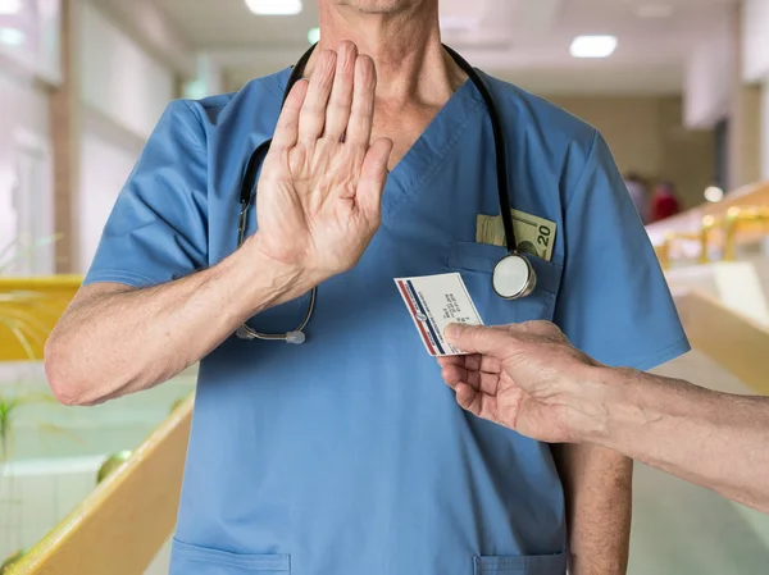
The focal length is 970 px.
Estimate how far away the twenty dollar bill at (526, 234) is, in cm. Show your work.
Edge pixels: (476, 220), (554, 241)
Physical size ≈ 9.5 cm
Size in pixels = √((554 − 476)² + (241 − 220)²) = 81 px
Distance = focal length × physical size ÷ size in pixels = 970 × 9.5 ÷ 81 = 113.8 cm
